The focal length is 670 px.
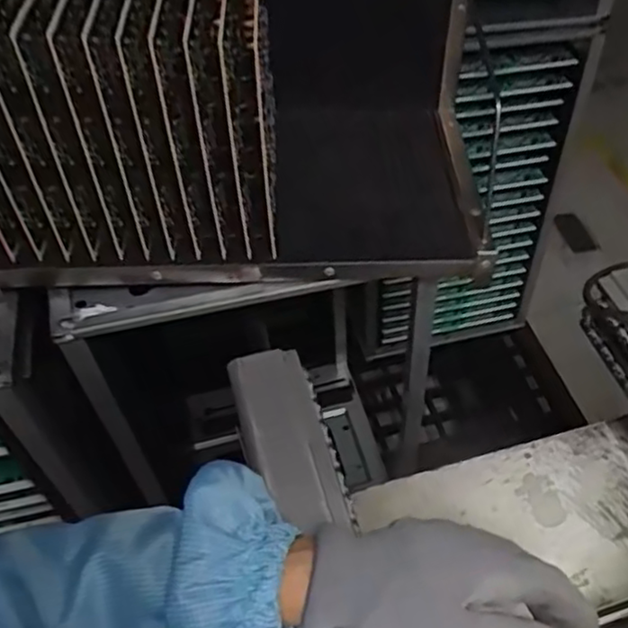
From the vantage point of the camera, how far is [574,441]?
53.1 cm

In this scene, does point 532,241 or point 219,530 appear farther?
point 532,241

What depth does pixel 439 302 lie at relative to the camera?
1.126 metres

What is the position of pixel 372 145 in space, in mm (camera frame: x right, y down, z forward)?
(61, -160, 679)

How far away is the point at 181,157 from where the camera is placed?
0.497m

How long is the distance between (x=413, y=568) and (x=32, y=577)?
0.188m

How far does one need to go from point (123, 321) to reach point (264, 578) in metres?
0.280

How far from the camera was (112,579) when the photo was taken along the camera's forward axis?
1.070ft

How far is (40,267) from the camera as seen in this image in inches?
20.99

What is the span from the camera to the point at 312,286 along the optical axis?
0.558 m

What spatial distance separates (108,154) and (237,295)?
0.432 ft

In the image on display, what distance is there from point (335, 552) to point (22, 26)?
0.343 metres

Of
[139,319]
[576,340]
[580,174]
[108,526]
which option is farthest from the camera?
[580,174]

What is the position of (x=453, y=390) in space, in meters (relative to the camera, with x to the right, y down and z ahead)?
(0.253, 0.139, 1.178)

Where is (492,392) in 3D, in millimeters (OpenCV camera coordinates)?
(321, 142, 1163)

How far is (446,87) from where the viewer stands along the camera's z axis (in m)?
0.688

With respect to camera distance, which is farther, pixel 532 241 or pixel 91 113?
pixel 532 241

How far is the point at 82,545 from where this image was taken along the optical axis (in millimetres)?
346

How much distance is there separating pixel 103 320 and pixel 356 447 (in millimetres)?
639

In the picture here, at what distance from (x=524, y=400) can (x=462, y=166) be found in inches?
24.77

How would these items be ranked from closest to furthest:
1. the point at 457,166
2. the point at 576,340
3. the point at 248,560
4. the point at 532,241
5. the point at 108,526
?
the point at 248,560
the point at 108,526
the point at 457,166
the point at 532,241
the point at 576,340

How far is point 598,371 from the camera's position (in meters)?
1.438

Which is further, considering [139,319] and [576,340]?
[576,340]
